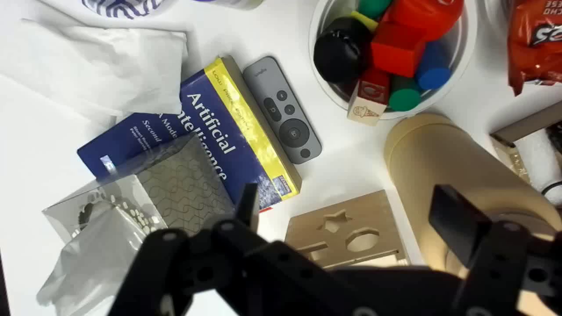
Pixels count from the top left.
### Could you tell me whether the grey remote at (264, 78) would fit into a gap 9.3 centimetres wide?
Yes

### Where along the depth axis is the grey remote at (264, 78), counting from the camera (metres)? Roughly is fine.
The depth is 0.39 metres.

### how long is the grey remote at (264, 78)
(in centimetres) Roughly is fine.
Roughly 14 centimetres at its longest.

